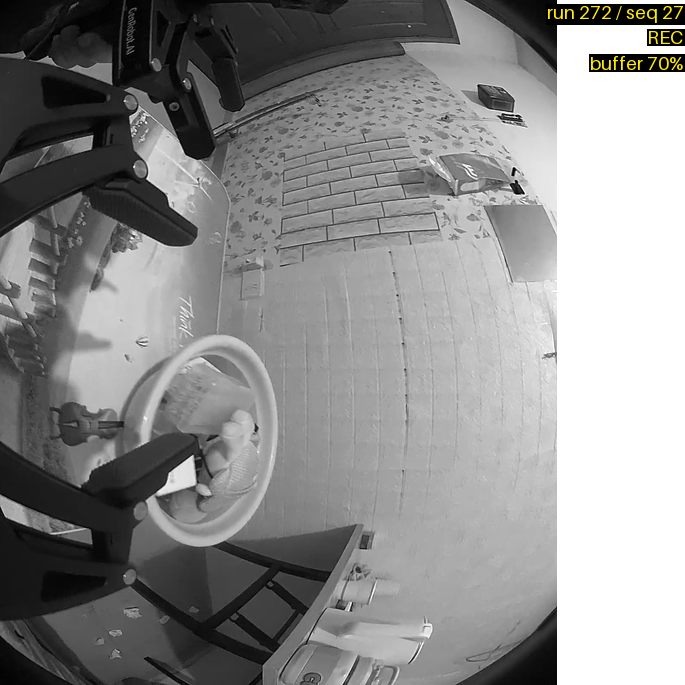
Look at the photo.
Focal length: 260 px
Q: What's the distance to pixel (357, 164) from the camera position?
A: 85.8 cm
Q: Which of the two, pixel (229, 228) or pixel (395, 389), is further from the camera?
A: Pixel (229, 228)
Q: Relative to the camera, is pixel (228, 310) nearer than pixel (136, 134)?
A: No
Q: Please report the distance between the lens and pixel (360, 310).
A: 77.7 cm
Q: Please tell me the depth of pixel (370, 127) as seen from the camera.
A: 84.6 cm
